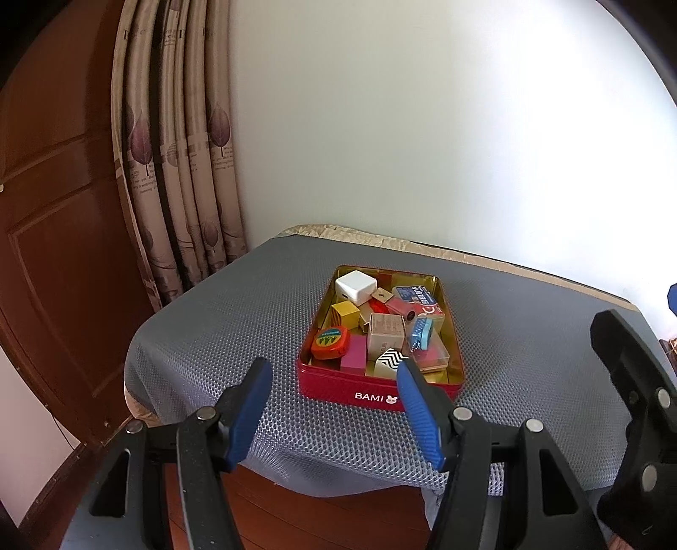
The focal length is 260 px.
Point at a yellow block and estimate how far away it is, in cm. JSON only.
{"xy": [345, 312], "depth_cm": 36.5}
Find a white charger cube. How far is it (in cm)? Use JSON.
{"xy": [354, 287], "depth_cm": 39.0}
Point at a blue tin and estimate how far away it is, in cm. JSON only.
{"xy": [419, 333], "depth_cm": 29.4}
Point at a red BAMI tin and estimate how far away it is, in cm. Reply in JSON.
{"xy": [372, 391], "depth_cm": 24.8}
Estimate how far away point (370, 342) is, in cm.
31.2
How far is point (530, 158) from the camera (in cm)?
45.0
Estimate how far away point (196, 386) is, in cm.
29.6
